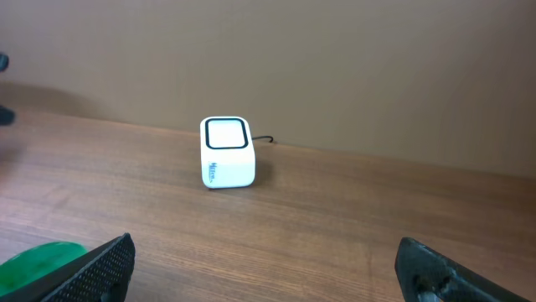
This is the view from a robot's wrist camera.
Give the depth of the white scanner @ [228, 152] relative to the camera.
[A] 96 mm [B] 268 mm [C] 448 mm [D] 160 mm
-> [C] 448 mm
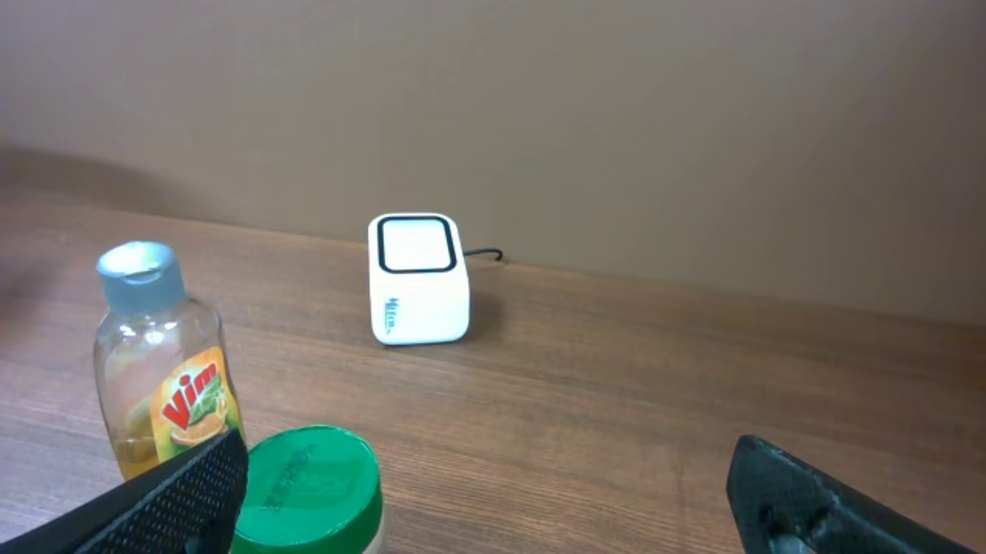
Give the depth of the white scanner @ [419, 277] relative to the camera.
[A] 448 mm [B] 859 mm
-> [A] 448 mm
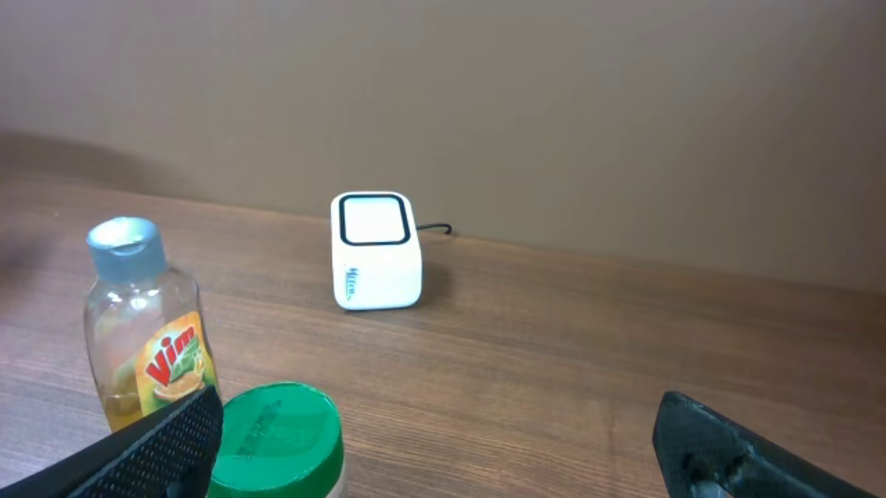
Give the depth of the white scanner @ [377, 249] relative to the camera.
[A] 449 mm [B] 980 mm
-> [A] 449 mm
